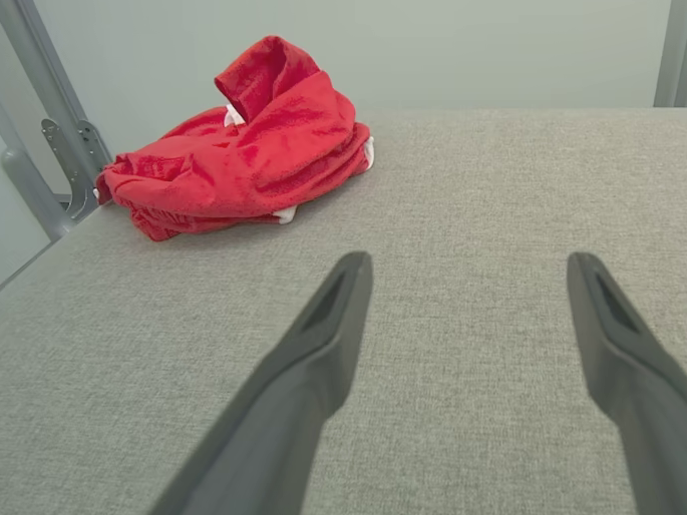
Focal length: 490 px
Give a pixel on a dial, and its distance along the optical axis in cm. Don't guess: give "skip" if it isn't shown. skip
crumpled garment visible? yes
